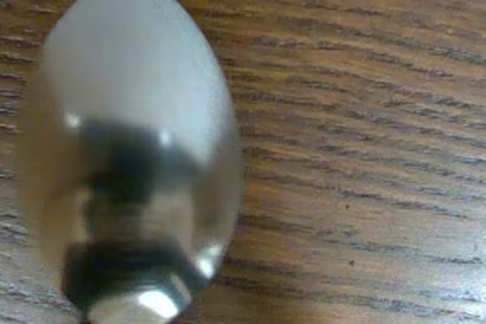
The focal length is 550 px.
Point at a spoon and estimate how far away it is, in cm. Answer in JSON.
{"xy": [128, 130], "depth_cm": 6.8}
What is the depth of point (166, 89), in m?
0.067
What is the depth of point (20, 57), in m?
0.071
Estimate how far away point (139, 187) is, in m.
0.070
